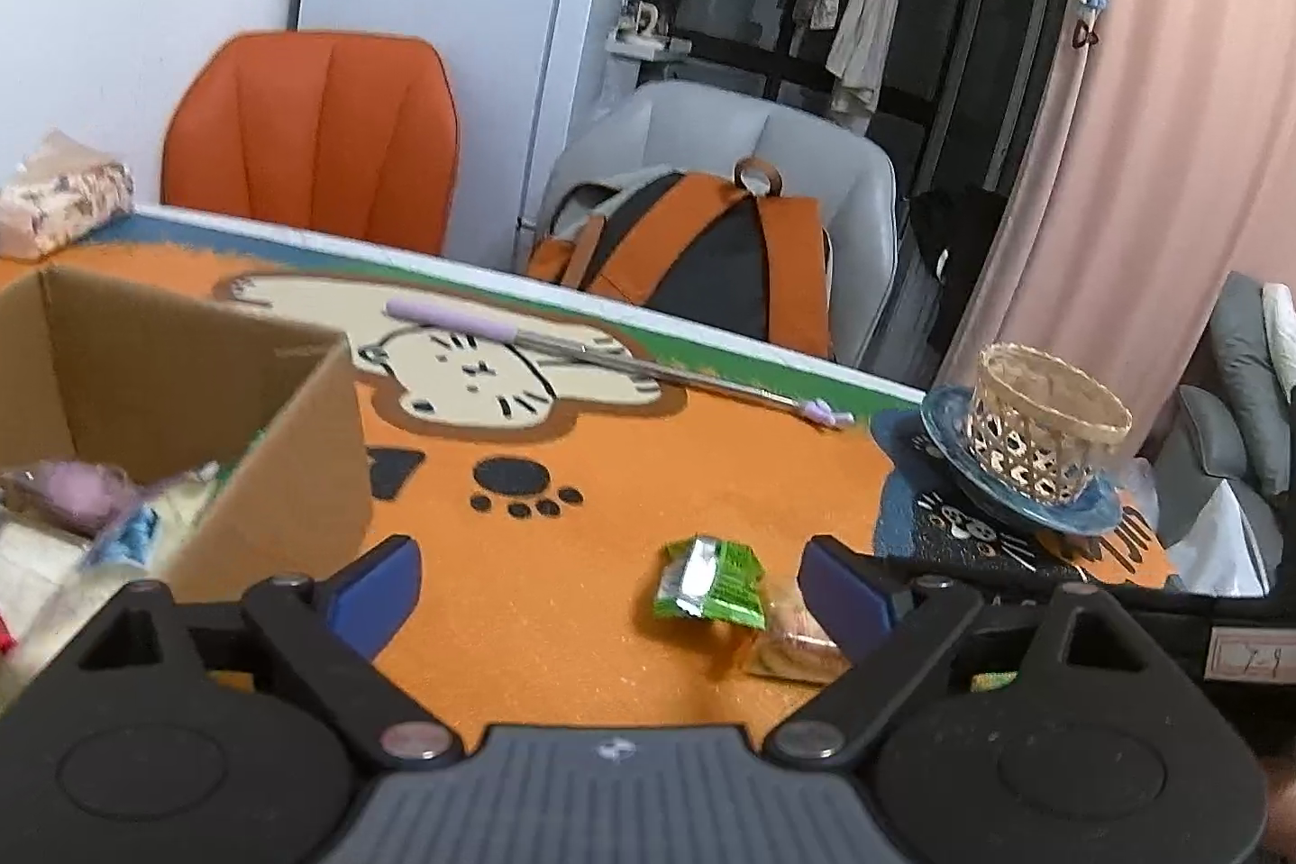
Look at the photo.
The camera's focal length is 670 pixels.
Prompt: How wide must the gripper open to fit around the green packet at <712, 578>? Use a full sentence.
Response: Width-wise, the green packet at <712, 578> comes in at 3.8 cm.

